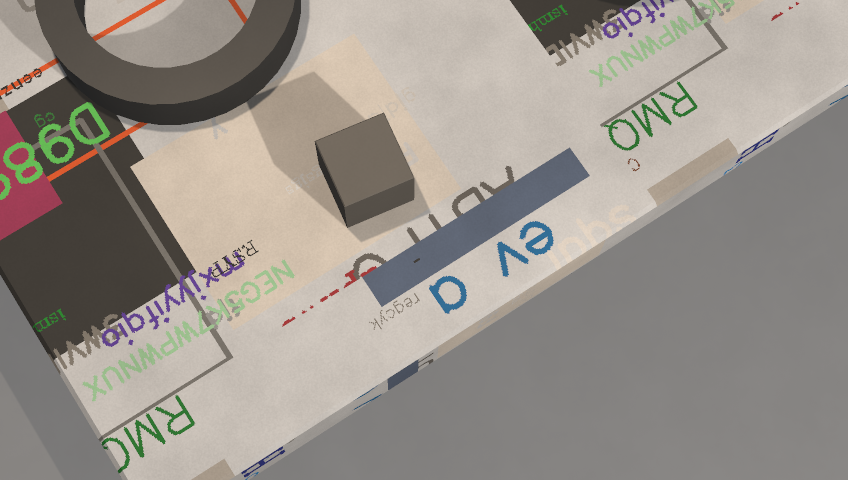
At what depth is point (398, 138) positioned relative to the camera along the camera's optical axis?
0.63 m

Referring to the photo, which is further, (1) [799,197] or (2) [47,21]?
(1) [799,197]

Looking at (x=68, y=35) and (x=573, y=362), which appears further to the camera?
(x=573, y=362)

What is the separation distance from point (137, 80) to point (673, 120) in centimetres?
22.0

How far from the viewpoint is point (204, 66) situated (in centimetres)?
61.5

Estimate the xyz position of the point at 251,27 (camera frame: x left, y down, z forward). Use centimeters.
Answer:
(7.0, -8.6, 62.0)

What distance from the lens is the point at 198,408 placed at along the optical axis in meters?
0.60

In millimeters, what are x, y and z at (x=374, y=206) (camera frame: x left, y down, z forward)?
(20, -13, 610)

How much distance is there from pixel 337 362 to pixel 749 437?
954mm

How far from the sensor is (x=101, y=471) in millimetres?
1468

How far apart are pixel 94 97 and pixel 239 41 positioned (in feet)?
0.21

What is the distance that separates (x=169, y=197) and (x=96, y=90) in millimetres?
52

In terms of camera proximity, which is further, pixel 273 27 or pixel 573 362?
pixel 573 362

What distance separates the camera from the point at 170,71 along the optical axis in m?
0.61

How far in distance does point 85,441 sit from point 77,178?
896mm

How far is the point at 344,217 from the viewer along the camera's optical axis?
2.013ft

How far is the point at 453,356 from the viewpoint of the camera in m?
1.50

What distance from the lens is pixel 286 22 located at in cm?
62.1

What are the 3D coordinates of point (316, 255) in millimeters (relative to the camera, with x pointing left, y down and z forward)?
(44, 6, 619)

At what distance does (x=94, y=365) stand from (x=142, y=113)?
104 millimetres

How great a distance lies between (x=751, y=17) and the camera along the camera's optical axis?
649mm
